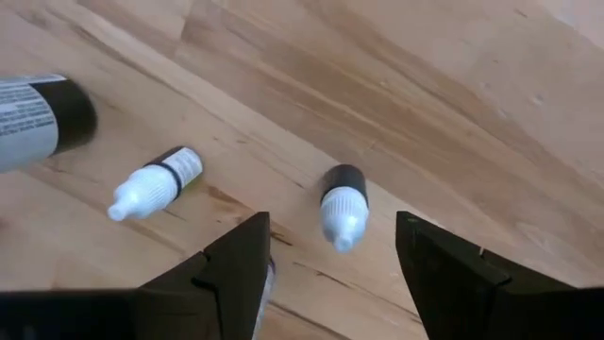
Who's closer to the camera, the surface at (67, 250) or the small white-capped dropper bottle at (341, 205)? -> The small white-capped dropper bottle at (341, 205)
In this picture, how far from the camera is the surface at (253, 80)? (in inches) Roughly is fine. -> ~5 in
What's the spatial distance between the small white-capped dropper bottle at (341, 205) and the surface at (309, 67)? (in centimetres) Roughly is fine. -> ~6 cm
